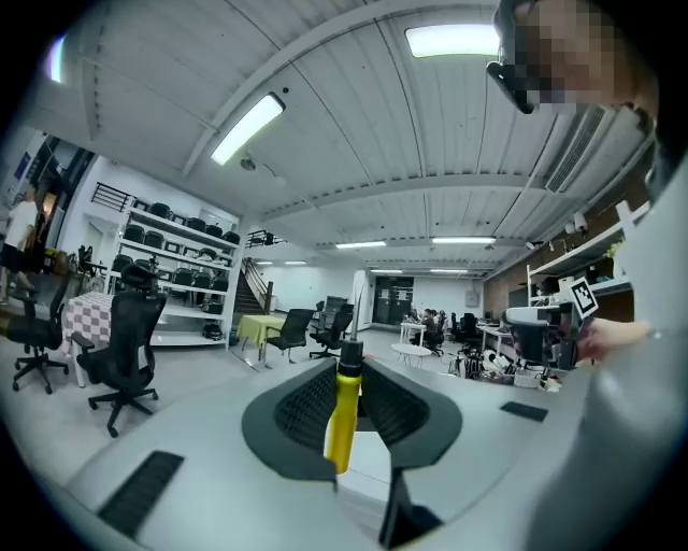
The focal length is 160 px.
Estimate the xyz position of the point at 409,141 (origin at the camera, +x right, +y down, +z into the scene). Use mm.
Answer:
(696, -1543, 1454)

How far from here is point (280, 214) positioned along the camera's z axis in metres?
3.232

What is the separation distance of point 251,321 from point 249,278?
3131 millimetres

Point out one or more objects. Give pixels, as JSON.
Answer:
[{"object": "yellow-handled screwdriver", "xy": [344, 420]}]

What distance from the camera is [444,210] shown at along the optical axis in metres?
2.585

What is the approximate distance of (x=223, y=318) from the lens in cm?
245.1

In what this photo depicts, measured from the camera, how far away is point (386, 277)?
5996 millimetres

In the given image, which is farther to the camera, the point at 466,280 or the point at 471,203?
the point at 466,280

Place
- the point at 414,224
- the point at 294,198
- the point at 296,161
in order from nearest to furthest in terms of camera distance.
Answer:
the point at 296,161 → the point at 294,198 → the point at 414,224

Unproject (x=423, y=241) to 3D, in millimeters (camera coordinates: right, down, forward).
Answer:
(1910, -919, 3842)

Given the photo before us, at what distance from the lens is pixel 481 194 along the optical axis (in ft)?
6.322

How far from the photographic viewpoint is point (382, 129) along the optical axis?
137.0 centimetres

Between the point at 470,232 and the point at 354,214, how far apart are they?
2.668 m

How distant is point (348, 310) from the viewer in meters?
2.762

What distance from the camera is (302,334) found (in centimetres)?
240.5

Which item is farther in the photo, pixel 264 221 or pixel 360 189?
pixel 264 221

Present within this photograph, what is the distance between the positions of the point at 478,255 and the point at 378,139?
180.09 inches

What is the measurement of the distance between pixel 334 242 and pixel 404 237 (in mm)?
2128
